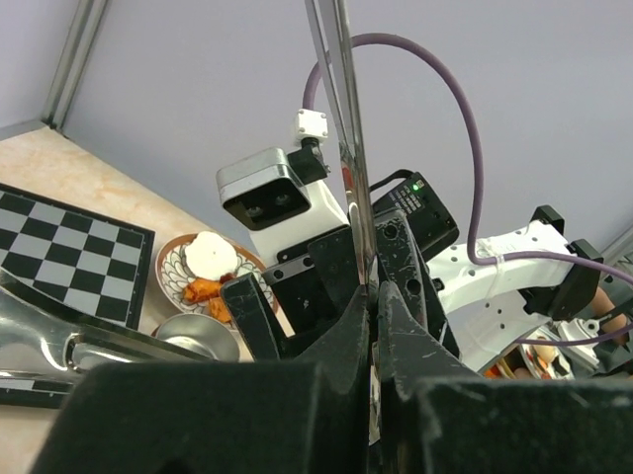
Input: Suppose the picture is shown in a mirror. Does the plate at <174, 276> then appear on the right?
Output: Yes
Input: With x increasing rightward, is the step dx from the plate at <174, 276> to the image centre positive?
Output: Yes
